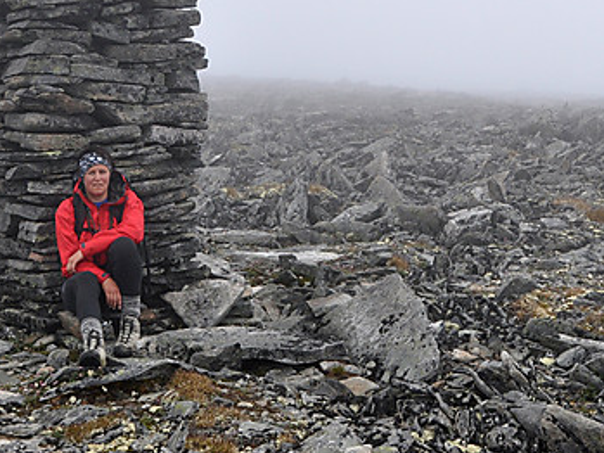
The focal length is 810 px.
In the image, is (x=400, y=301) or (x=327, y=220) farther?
(x=327, y=220)

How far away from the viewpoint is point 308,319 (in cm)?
1073

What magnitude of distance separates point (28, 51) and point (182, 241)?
10.6ft

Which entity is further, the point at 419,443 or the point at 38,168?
the point at 38,168

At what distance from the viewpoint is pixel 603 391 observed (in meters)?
8.70

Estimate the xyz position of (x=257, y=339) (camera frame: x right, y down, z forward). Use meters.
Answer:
(-0.48, 1.30, 9.65)

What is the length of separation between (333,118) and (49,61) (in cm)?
3239

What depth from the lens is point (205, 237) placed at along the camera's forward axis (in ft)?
55.3

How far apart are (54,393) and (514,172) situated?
59.1 feet

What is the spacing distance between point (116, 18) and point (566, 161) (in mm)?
17876

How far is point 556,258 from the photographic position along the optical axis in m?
14.7

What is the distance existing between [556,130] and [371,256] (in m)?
19.4

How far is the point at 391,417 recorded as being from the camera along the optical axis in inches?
306

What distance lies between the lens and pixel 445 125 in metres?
38.7

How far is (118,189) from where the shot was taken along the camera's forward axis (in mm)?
10885

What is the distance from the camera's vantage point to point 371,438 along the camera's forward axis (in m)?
7.20

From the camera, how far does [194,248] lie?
12150mm

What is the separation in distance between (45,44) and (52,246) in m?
2.60

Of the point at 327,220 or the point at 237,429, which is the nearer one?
the point at 237,429

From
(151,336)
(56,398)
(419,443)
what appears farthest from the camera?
(151,336)

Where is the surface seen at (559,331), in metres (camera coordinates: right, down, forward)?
(3.42, 1.40, 10.49)

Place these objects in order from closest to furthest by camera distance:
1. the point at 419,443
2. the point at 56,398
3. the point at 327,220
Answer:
1. the point at 419,443
2. the point at 56,398
3. the point at 327,220

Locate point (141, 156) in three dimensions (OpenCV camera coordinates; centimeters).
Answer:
(-217, -98, 1168)
